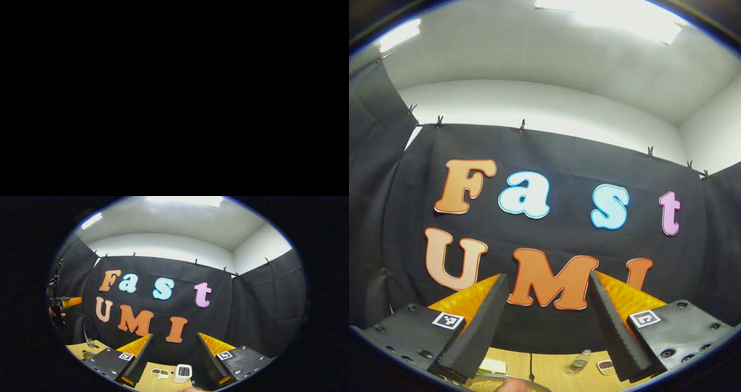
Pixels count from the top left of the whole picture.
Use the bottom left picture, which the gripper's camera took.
deeper object, point x=143, y=258 vs point x=209, y=311: Point x=143, y=258
distance from camera to point x=126, y=263: 32.5 inches
foreground pick, point x=106, y=260 vs point x=200, y=241: Point x=106, y=260
